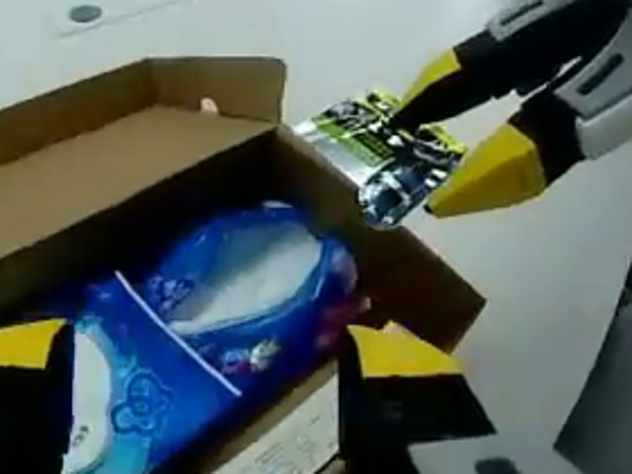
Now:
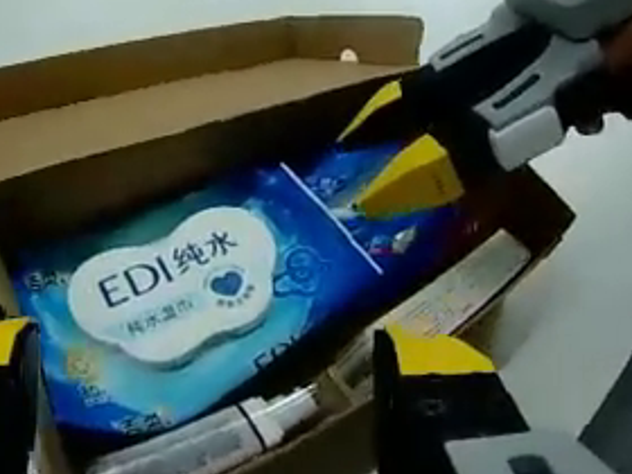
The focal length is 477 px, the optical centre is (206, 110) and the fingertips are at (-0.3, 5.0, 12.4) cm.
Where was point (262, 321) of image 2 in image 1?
[101, 462]
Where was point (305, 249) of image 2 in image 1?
[147, 374]
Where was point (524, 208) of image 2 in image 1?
[422, 295]
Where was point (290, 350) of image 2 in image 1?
out of view
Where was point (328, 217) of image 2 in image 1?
[167, 335]
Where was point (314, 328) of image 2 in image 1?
[156, 470]
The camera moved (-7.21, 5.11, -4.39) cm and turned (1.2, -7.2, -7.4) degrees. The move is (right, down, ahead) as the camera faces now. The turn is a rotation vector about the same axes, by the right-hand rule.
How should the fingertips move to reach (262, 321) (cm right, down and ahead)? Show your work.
In image 1: (101, 462)
Lens distortion: too large to triangulate
Estimated depth ~ 20.9 cm
Right of the camera ~ 2.7 cm
Down from the camera ~ 10.0 cm
Offset = (right, down, depth) - fingertips = (2.7, 10.0, 20.9) - (-0.3, 5.0, 12.4) = (3.0, 5.0, 8.5) cm
Between the fingers? no
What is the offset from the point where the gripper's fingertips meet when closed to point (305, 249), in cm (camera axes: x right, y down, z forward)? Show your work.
In image 1: (147, 374)
Lens distortion: too large to triangulate
Estimated depth ~ 24.0 cm
Right of the camera ~ 5.2 cm
Down from the camera ~ 7.3 cm
Offset = (right, down, depth) - fingertips = (5.2, 7.3, 24.0) - (-0.3, 5.0, 12.4) = (5.5, 2.3, 11.6) cm
Between the fingers? no
